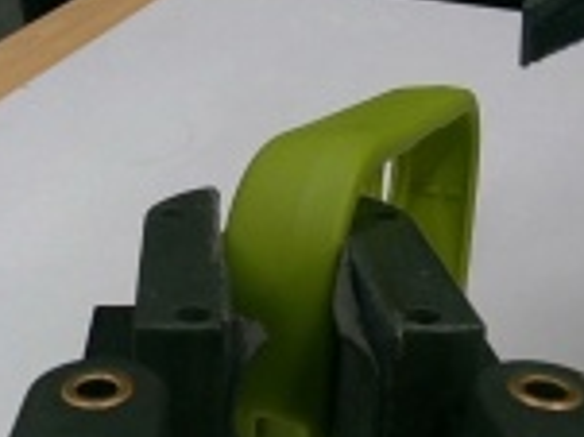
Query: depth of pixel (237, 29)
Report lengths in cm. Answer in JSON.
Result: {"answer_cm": 55.0}
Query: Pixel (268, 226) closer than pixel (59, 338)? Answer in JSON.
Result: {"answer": true}
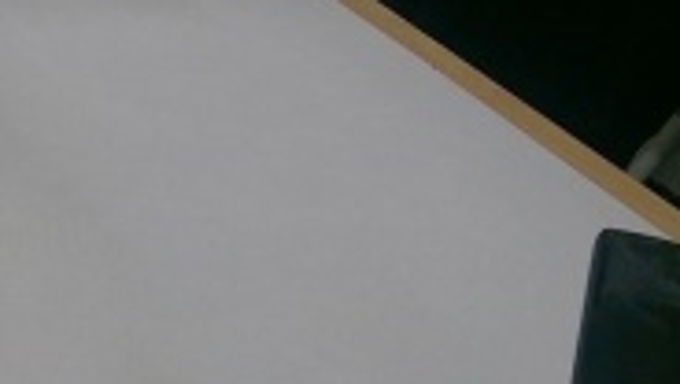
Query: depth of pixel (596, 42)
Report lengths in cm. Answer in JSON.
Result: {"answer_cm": 183.2}
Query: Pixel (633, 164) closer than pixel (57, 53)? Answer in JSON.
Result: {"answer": false}
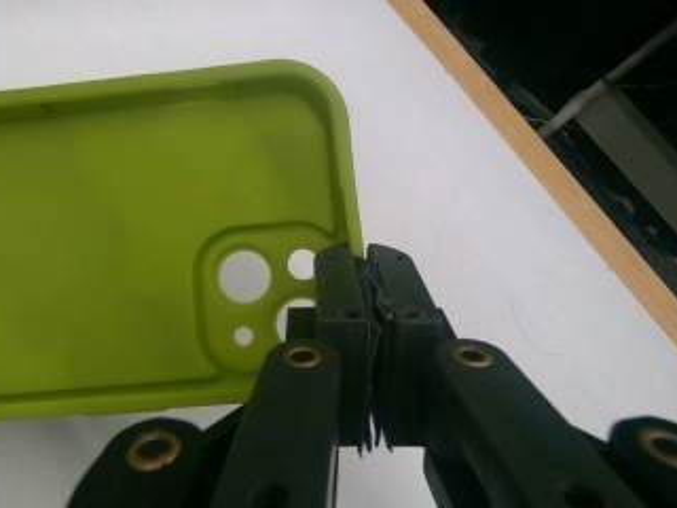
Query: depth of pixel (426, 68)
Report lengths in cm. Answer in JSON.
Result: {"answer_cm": 36.5}
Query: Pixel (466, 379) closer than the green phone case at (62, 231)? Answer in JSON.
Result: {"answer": true}
